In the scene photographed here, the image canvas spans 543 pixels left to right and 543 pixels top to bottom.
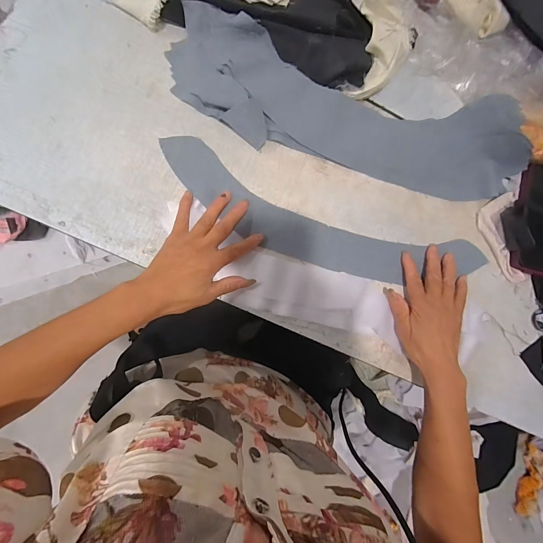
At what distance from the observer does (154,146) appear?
37.1cm

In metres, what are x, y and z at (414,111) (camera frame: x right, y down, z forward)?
(0.209, -0.235, 0.432)

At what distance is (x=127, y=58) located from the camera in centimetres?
37.3

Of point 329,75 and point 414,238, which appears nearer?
point 329,75

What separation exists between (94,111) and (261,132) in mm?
206

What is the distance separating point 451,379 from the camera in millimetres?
359

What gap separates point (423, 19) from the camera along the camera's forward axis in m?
0.438

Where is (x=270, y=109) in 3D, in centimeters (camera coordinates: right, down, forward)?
(-0.2, -20.7, 37.8)

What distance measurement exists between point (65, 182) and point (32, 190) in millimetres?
37

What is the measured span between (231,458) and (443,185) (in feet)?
1.427

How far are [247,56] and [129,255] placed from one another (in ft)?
0.944

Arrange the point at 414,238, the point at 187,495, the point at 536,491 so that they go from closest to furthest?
the point at 187,495 → the point at 414,238 → the point at 536,491

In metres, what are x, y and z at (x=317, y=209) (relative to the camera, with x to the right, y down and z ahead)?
(0.062, -0.084, 0.401)

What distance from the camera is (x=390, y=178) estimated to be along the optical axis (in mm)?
421

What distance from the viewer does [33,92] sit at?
352 mm

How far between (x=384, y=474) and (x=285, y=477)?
2.322 ft

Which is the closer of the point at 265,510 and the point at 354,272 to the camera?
the point at 265,510

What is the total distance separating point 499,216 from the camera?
427mm

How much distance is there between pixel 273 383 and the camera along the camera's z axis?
41.3 centimetres

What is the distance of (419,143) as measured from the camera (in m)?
0.416

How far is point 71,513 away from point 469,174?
21.56 inches

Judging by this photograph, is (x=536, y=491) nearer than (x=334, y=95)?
No

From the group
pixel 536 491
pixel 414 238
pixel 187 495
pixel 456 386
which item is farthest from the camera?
pixel 536 491
